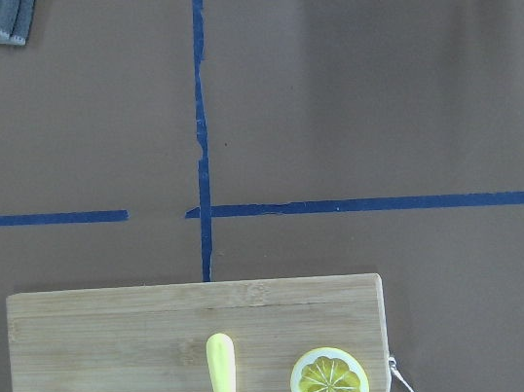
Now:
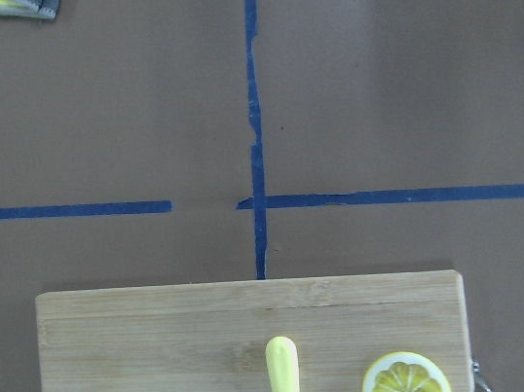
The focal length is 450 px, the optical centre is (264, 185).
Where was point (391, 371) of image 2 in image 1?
[315, 364]
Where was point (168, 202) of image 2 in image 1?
[125, 212]
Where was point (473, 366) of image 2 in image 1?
[390, 360]
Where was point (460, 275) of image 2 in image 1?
[380, 278]
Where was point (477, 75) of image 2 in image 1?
[398, 97]
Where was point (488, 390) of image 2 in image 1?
[405, 383]
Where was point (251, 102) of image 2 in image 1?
[199, 121]
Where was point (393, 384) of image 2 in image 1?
[317, 377]
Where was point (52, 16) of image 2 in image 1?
[22, 42]
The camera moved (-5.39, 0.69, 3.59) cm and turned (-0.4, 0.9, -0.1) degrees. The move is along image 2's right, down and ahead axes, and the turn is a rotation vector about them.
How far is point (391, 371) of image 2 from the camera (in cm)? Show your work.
Same point in image 1: (315, 364)
Lens distortion: small
With the camera's turn undone = (315, 364) rotated by (0.4, -0.9, 0.1) degrees = (307, 360)
Parallax in x = 307 - 391 = -84 px
Pixels from centre = 307 - 264 = 43 px
Depth = (focal length * move right - pixels from centre * move ahead) / parallax = (450 * (-5.39) - 43 * 3.59) / (-84) = (-2425.5 - 154.37) / (-84) = -2579.87 / (-84) = 30.7 cm
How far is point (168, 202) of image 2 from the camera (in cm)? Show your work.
Same point in image 1: (125, 212)
Lens distortion: small
With the camera's turn undone = (125, 212) rotated by (0.4, -0.9, 0.1) degrees = (117, 209)
Parallax in x = 117 - 168 = -51 px
Pixels from centre = 117 - 264 = -147 px
Depth = (focal length * move right - pixels from centre * move ahead) / parallax = (450 * (-5.39) - (-147) * 3.59) / (-51) = (-2425.5 - (-527.73)) / (-51) = -1897.77 / (-51) = 37.2 cm
